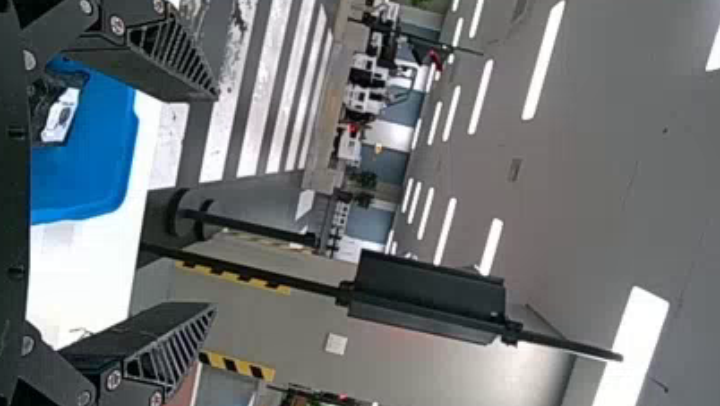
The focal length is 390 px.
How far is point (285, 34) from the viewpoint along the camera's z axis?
3.761 m

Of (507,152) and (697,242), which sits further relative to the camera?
(507,152)

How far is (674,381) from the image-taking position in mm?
1750

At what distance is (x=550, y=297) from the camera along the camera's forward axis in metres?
3.034

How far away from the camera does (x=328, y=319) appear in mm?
2560

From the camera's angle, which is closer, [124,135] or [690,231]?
[124,135]

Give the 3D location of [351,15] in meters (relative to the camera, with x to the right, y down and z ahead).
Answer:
(-0.143, -3.269, 6.693)

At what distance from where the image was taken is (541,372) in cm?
256.3

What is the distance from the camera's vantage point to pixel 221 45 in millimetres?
2478

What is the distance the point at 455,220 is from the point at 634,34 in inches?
155.91

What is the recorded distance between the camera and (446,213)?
6854 millimetres

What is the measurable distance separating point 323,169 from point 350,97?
2.807 meters

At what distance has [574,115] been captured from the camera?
3.454m

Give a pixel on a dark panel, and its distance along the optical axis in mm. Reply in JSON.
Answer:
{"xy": [428, 299], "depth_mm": 1809}

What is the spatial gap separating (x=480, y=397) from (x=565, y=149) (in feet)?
7.335

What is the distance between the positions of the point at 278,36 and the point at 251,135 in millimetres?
951

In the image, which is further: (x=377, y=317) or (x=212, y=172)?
(x=212, y=172)

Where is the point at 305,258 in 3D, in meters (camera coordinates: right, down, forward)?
(-0.442, 0.449, 3.131)
